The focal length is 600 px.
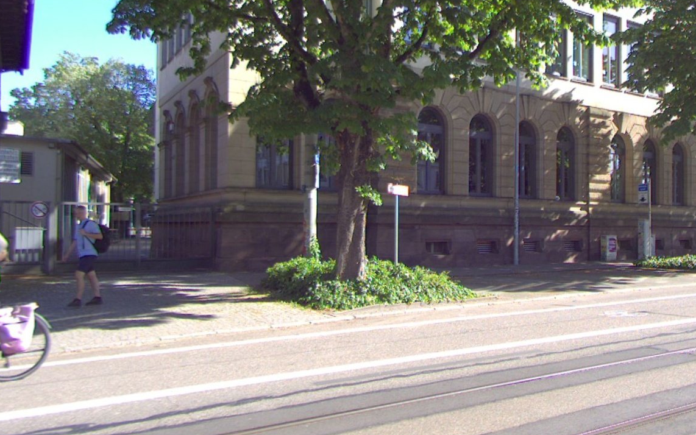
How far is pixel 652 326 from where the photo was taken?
8.50 m

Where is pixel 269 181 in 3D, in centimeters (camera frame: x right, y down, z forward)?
(-234, -105, 1900)

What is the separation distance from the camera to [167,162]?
26.1 m

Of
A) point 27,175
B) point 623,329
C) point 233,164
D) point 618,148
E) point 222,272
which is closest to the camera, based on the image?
point 623,329

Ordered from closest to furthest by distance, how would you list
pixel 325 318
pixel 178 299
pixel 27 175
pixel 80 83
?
pixel 325 318 → pixel 178 299 → pixel 27 175 → pixel 80 83

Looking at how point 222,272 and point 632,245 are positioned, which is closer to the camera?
point 222,272

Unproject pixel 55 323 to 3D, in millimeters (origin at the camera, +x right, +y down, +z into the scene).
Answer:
(-2949, 1043, 6585)

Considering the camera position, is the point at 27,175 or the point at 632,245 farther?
the point at 27,175

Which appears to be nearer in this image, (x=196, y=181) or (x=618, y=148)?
(x=196, y=181)

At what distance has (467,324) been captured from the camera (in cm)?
944

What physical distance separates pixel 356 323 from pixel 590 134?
1795cm

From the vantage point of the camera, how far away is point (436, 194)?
67.0ft

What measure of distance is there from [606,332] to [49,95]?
6145 centimetres

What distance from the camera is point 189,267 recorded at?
1892cm

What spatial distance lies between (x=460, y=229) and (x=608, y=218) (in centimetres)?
780

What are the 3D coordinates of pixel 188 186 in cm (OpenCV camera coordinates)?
(-557, -108, 2229)

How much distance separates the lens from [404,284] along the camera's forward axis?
41.0 ft

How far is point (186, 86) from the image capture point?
72.1 feet

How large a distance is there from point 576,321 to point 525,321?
83 cm

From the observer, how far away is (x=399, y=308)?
37.7ft

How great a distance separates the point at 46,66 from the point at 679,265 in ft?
208

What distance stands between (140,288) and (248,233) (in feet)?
15.1

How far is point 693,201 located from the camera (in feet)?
90.8
